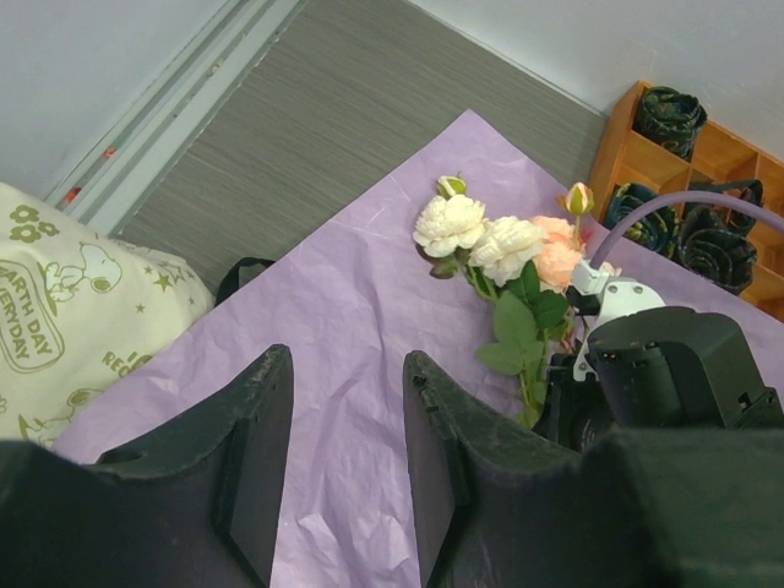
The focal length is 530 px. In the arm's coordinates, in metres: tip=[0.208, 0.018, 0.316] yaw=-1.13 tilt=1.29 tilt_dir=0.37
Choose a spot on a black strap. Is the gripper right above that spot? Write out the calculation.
Black strap: at (229, 287)
Spot straight below the gripper: (253, 465)
Offset right in the picture ≈ -0.032 m
Offset up in the picture ≈ 0.134 m
Picture right, in the arm's axes = (cos(yaw), sin(yaw)) = (cos(-1.13), sin(-1.13)) = (0.427, -0.904)
Picture up, in the arm's axes = (-sin(yaw), cos(yaw)) = (0.904, 0.427)
Move = offset right * picture right + offset up * picture up = -0.032 * (0.427, -0.904) + 0.134 * (0.904, 0.427) = (0.107, 0.086) m
Goal = tip + move = (0.208, 0.018) + (0.107, 0.086) = (0.315, 0.104) m
Distance to move = sqrt(0.107^2 + 0.086^2) = 0.137 m
Lined up (within 0.02 m)? 0.137 >= 0.02, so no
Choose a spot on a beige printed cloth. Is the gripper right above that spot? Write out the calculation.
Beige printed cloth: at (1, 309)
Spot straight below the gripper: (253, 465)
Offset right in the picture ≈ -0.166 m
Offset up in the picture ≈ 0.076 m
Picture right, in the arm's axes = (cos(yaw), sin(yaw)) = (cos(-1.13), sin(-1.13)) = (0.427, -0.904)
Picture up, in the arm's axes = (-sin(yaw), cos(yaw)) = (0.904, 0.427)
Move = offset right * picture right + offset up * picture up = -0.166 * (0.427, -0.904) + 0.076 * (0.904, 0.427) = (-0.002, 0.183) m
Goal = tip + move = (0.208, 0.018) + (-0.002, 0.183) = (0.206, 0.201) m
Distance to move = sqrt((-0.002)^2 + 0.183^2) = 0.183 m
Lined up (within 0.02 m)? 0.183 >= 0.02, so no
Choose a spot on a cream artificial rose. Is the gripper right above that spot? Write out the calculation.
Cream artificial rose: at (450, 226)
Spot straight below the gripper: (253, 465)
Offset right in the picture ≈ 0.162 m
Offset up in the picture ≈ 0.213 m
Picture right, in the arm's axes = (cos(yaw), sin(yaw)) = (cos(-1.13), sin(-1.13)) = (0.427, -0.904)
Picture up, in the arm's axes = (-sin(yaw), cos(yaw)) = (0.904, 0.427)
Move = offset right * picture right + offset up * picture up = 0.162 * (0.427, -0.904) + 0.213 * (0.904, 0.427) = (0.262, -0.055) m
Goal = tip + move = (0.208, 0.018) + (0.262, -0.055) = (0.470, -0.037) m
Distance to move = sqrt(0.262^2 + (-0.055)^2) = 0.268 m
Lined up (within 0.02 m)? 0.268 >= 0.02, so no
